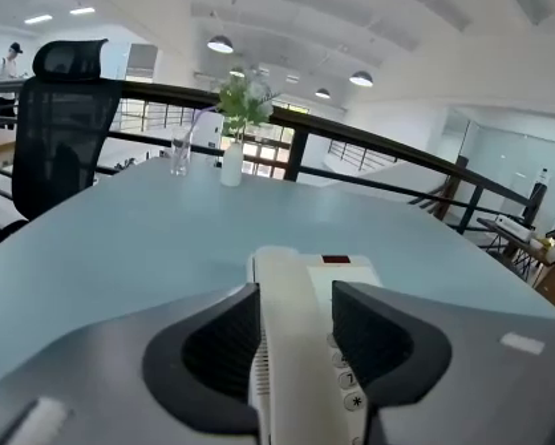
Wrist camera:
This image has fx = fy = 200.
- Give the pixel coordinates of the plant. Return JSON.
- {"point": [237, 145]}
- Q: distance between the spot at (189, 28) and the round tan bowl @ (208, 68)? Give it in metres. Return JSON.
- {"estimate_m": null}
